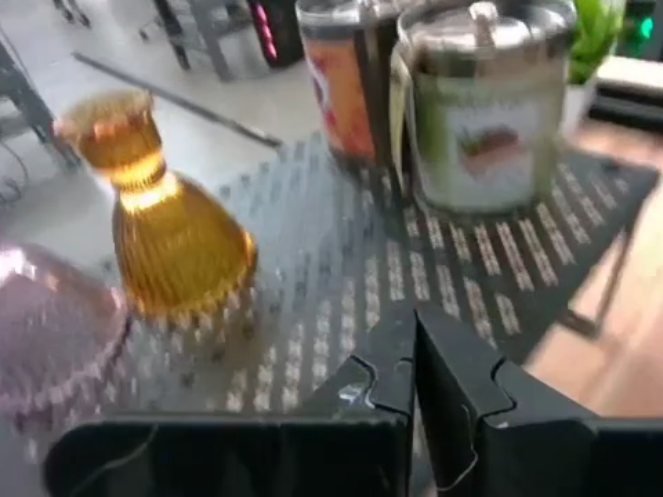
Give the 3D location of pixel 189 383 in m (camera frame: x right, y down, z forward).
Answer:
(-0.063, 0.061, 0.207)

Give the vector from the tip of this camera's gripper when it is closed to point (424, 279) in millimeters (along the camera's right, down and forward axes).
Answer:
(28, -4, 118)

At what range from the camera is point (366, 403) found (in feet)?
0.198

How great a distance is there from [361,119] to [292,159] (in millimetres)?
101

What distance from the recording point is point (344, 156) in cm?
27.7

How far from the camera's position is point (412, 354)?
77 millimetres

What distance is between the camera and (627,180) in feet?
0.839

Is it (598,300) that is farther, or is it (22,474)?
(598,300)

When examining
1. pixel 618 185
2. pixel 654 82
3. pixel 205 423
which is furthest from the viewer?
pixel 654 82

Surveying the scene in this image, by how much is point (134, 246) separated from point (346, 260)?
10.5cm

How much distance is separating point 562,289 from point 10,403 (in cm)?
25.3

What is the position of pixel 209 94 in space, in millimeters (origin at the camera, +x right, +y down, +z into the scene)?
(-644, -819, 2449)

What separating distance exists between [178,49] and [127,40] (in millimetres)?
630

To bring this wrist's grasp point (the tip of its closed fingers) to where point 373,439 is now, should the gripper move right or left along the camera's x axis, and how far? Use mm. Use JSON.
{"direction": "left", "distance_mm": 17}

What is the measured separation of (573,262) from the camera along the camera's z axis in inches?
8.47

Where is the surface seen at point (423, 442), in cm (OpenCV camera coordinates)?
(3.5, 7.3, 16.5)

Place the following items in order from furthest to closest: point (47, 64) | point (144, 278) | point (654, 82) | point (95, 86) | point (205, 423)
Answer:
point (47, 64) → point (95, 86) → point (654, 82) → point (144, 278) → point (205, 423)

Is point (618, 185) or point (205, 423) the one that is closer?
point (205, 423)

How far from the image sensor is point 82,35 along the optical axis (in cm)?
368.5

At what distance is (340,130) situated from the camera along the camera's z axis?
26.0 cm

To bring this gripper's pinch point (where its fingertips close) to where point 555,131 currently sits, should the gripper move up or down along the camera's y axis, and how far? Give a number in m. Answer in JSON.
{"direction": "up", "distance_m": 0.075}

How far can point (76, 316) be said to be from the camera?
212 mm

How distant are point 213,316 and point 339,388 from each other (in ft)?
0.598

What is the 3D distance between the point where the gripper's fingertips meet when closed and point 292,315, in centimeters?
12.6

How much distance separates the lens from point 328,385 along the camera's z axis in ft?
0.217

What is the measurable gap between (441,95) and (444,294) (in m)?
0.093
